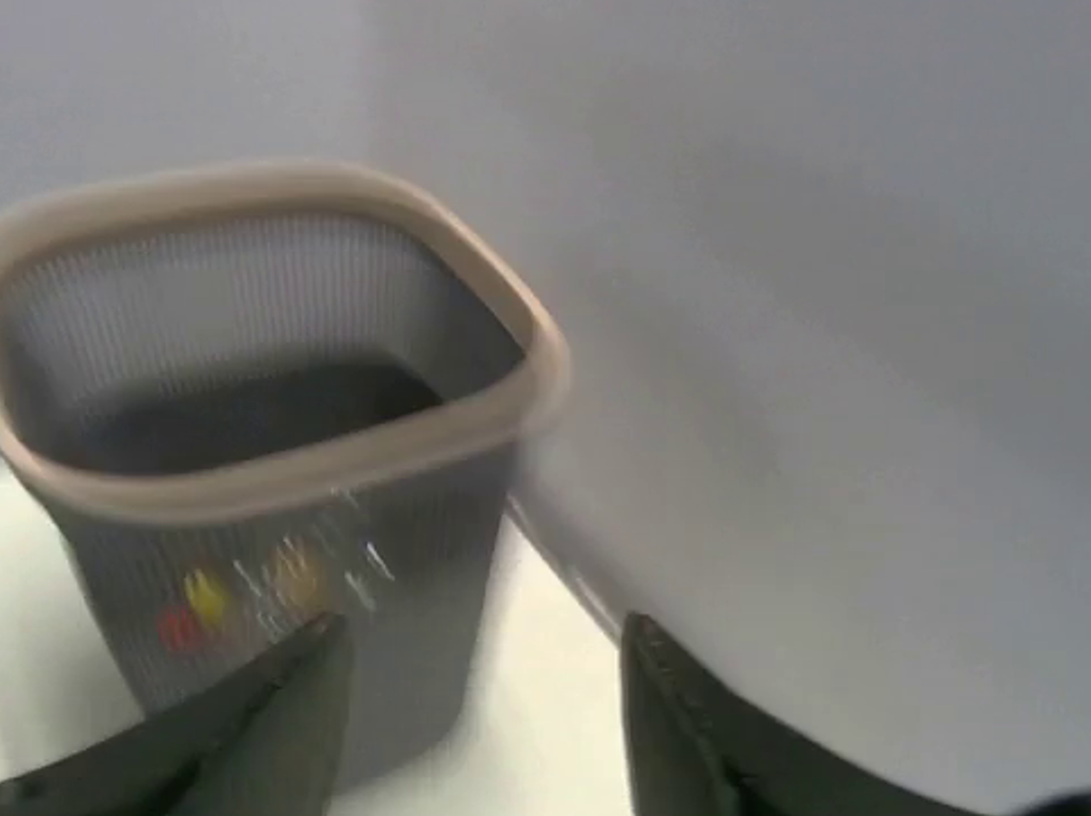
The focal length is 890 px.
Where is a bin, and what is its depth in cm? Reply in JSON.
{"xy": [261, 381], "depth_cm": 58.7}
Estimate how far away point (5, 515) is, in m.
0.71
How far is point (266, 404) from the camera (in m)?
0.60
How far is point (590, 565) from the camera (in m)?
0.73
